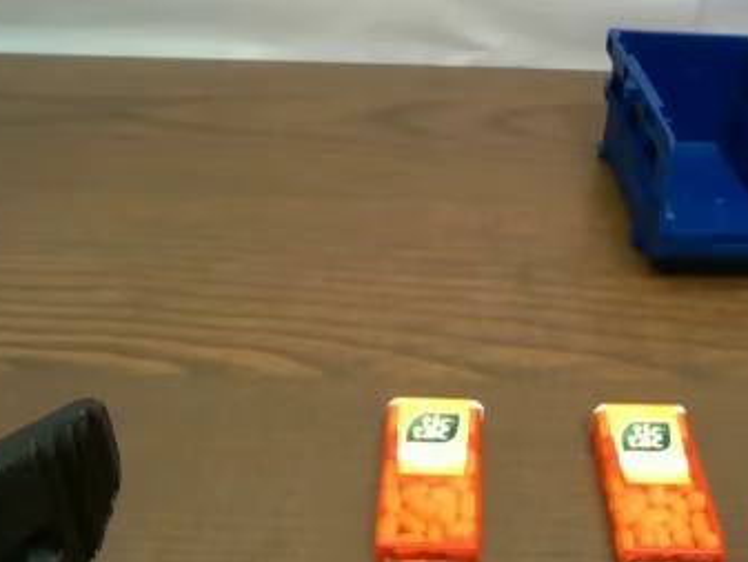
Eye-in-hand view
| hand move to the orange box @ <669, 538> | 7.0 centimetres right / 14.6 centimetres down / 10.2 centimetres forward |
